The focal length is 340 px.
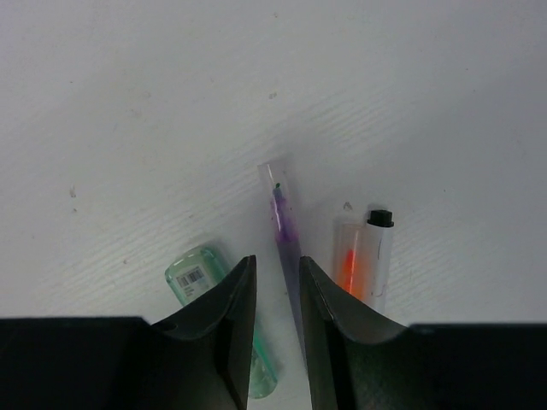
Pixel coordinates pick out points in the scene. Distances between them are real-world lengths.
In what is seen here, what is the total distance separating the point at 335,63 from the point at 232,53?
0.050 m

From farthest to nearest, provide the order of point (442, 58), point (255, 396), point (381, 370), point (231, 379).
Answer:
point (255, 396) → point (442, 58) → point (231, 379) → point (381, 370)

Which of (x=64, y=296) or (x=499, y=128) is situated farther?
(x=64, y=296)

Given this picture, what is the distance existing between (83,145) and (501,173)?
0.210 m

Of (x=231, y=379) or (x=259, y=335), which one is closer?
(x=231, y=379)

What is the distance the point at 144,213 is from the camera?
0.569 ft

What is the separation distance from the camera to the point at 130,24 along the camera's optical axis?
0.162 metres

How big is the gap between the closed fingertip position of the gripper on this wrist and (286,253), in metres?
0.023

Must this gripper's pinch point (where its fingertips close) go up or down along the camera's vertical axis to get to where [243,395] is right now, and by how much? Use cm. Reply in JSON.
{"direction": "down", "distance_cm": 3.9}

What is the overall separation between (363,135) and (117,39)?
12.9 centimetres

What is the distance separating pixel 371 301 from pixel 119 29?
0.594 ft

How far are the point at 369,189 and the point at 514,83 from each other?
83mm

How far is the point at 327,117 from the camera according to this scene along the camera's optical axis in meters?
0.163

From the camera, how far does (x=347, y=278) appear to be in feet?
0.537

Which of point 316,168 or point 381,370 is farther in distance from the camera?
point 316,168

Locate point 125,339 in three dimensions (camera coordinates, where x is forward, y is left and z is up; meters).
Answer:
(0.034, 0.016, -0.013)

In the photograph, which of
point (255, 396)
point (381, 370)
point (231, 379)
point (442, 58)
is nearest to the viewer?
point (381, 370)

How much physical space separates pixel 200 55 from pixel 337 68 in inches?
2.61

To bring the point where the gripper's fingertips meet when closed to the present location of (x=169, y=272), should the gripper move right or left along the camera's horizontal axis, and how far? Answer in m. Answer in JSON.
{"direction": "left", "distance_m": 0.054}

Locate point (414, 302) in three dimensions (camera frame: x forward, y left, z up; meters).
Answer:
(0.173, -0.069, -0.048)

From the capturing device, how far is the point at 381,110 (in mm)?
161

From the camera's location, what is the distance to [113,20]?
0.162 meters

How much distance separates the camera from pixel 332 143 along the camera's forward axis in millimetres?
165

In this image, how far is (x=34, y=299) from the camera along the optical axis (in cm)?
18.3

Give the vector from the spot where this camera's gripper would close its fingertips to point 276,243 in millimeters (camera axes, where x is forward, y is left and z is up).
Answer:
(22, 1, 1)

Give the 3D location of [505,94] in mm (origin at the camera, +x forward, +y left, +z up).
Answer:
(158, -107, 55)

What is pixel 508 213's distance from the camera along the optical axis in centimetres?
16.5
